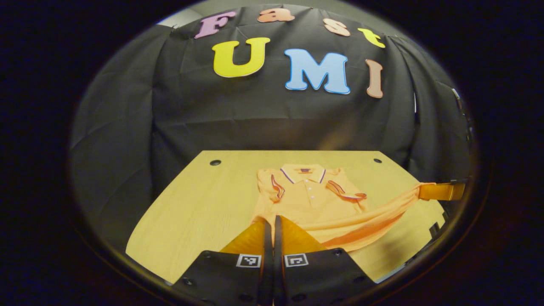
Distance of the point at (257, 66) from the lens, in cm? Its depth is about 58.4 cm.
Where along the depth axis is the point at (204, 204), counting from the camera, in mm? It's roughly 360 mm from the lens.
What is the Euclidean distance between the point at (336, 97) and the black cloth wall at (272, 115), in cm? Around 38.6 cm, point to point.
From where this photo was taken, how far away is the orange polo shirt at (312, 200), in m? 0.379 m from the camera.
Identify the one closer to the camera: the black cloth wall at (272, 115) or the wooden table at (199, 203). The wooden table is closer.
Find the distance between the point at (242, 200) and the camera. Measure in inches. The point at (242, 200) sits about 15.3 in away.
